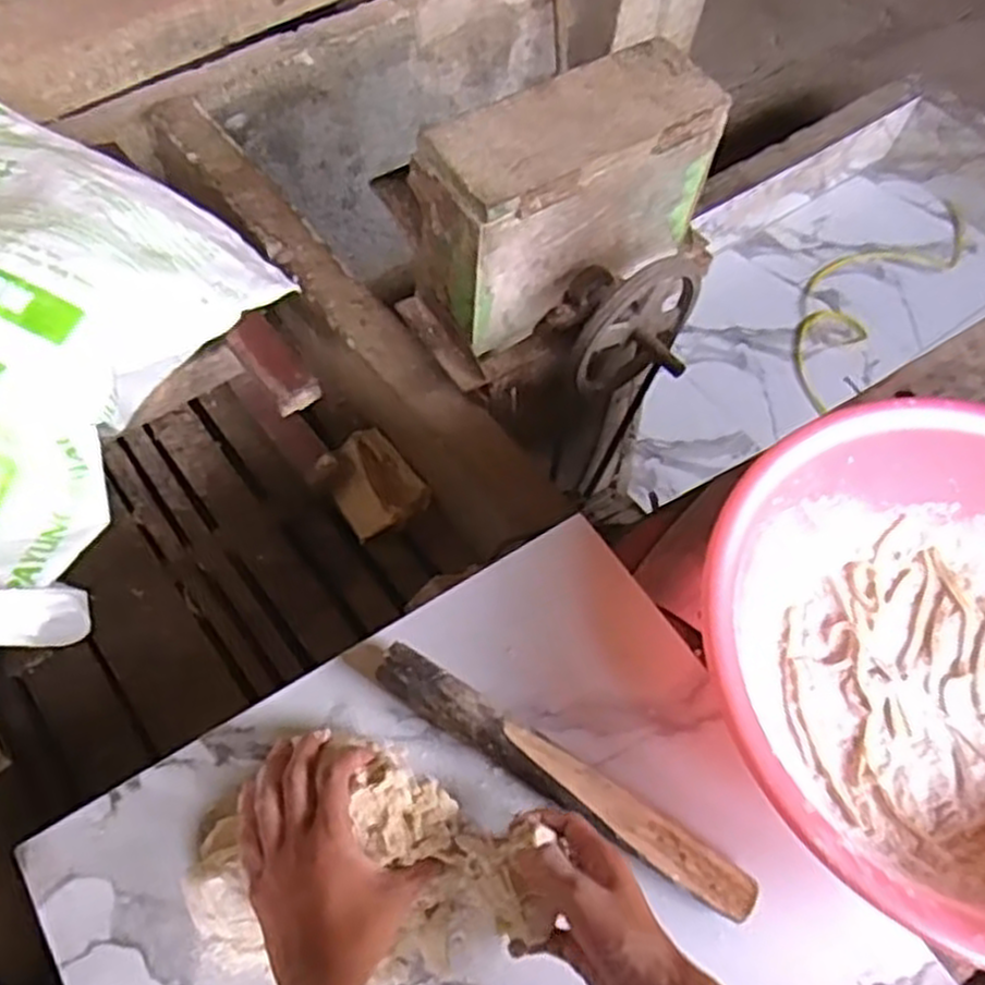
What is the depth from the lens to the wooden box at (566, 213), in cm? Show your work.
Edges: (416, 257), (723, 131)
True size across the view ≈ 38.8 cm
Size in pixels = √((723 − 416)² + (257 − 131)²) = 332 px
Focal length ≈ 850 px
Distance from the camera = focal length × true size / size in pixels = 850 × 38.8 / 332 = 99.3 cm
